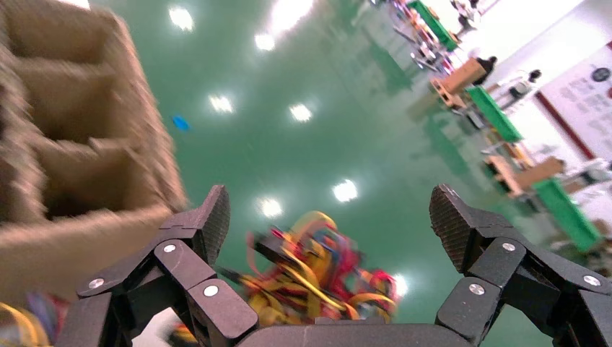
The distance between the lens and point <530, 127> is five hundred thirty-five centimetres.
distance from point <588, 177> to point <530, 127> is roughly one hundred twenty-five centimetres
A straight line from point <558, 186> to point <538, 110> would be one hundred fifty-four centimetres long.
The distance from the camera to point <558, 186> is four hundred forty centimetres.
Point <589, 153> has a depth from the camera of five hundred two centimetres.
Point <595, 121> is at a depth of four hundred ninety centimetres.
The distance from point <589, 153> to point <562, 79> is one hundred twenty-seven centimetres.
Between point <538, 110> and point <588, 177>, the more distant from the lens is point <538, 110>.
